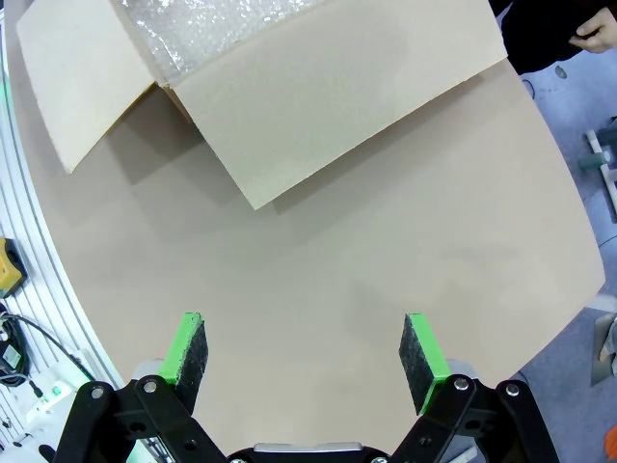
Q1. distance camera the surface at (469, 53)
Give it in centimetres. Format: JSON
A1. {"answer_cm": 27.2}

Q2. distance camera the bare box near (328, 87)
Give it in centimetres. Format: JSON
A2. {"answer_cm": 25.8}

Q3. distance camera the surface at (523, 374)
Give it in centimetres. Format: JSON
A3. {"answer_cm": 112.2}

